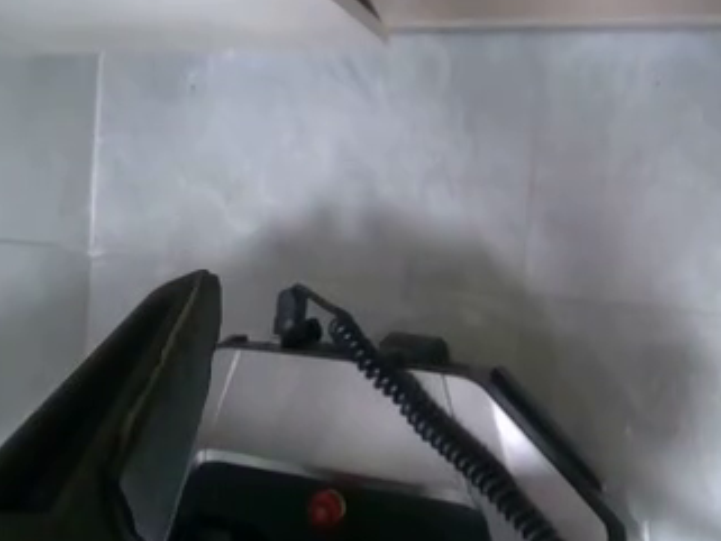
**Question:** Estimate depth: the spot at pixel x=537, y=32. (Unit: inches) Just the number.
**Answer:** 29.5

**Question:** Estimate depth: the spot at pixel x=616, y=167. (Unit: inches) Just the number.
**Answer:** 28.1

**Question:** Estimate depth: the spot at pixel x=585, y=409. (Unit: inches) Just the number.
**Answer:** 28.4

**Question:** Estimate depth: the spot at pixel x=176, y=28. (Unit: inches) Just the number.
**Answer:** 27.9

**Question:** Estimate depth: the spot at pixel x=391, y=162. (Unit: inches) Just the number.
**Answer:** 32.1

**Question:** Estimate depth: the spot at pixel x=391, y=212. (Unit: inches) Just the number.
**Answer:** 32.0

